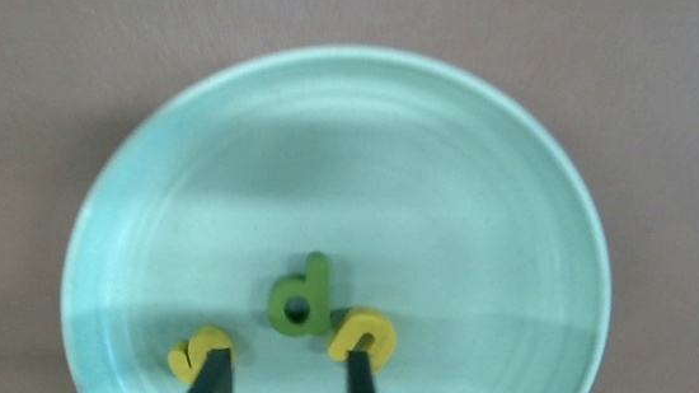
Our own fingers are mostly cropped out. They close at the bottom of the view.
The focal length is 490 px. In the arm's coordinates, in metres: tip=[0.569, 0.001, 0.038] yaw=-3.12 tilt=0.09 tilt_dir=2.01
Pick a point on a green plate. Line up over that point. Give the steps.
Green plate: at (422, 174)
Going straight down, the gripper lands at: (292, 340)
Gap right in the image ≈ 0.050 m
Gap up in the image ≈ 0.063 m
Image right, in the arm's axes = (cos(yaw), sin(yaw)) = (cos(-3.12), sin(-3.12)) = (-1.000, -0.022)
Image up, in the arm's axes = (-sin(yaw), cos(yaw)) = (0.022, -1.000)
Move = gap right * image right + gap up * image up = 0.050 * (-1.000, -0.022) + 0.063 * (0.022, -1.000) = (-0.049, -0.064) m
New position = tip + move = (0.569, 0.001) + (-0.049, -0.064) = (0.520, -0.063) m
Length of the move = sqrt((-0.049)^2 + (-0.064)^2) = 0.081 m
Lined up already (within 0.02 m)? 0.081 >= 0.02, so no
